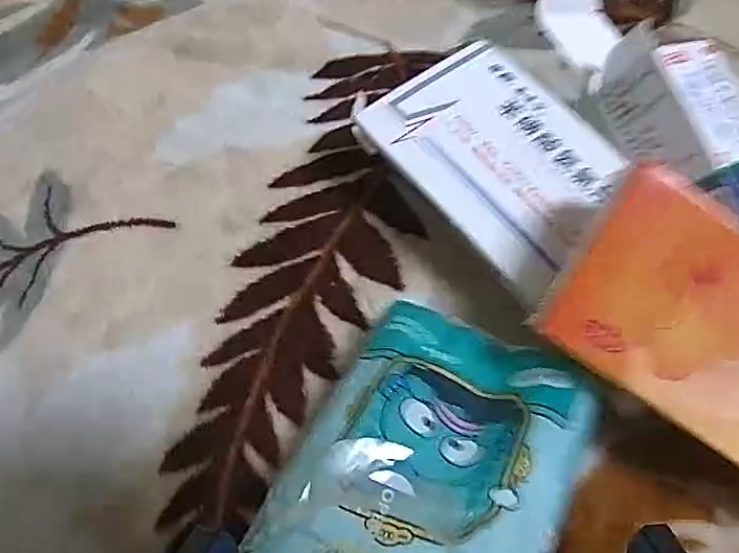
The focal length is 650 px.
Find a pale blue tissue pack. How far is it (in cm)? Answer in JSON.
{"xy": [405, 534], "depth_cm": 11.5}
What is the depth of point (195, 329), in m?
0.159
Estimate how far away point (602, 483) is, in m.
0.153
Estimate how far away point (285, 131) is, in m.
0.201
